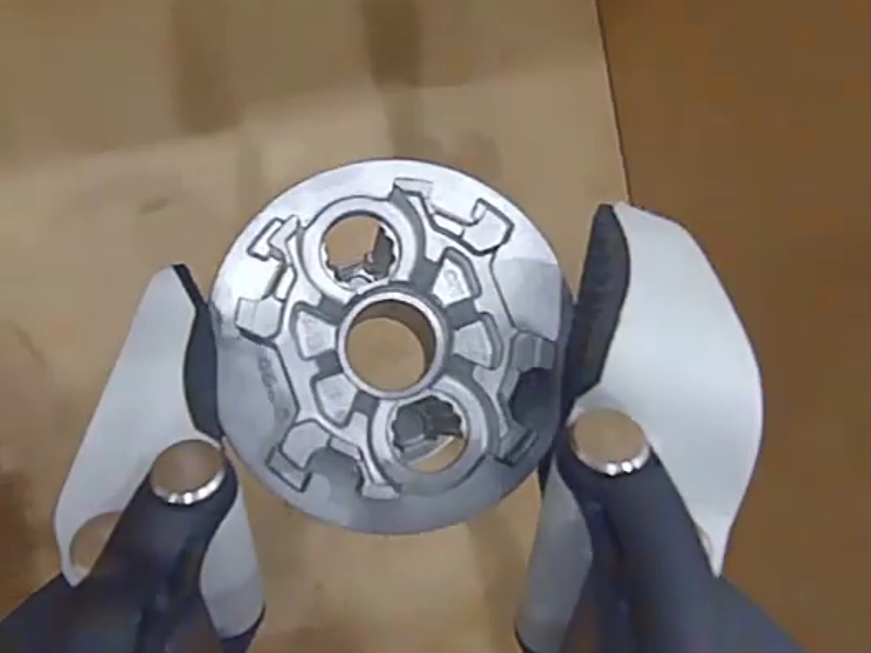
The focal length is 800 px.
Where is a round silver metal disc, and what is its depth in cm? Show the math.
Position in the image: (390, 309)
Endpoints: (389, 161), (389, 533)
Span in the image = 533 - 161 = 372 px
Actual span ≈ 5.3 cm
Distance = focal length × actual span / span in the image = 800 × 5.3 / 372 = 11.4 cm
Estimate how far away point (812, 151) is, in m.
0.16
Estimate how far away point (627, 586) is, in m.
0.07
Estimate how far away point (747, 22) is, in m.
0.17
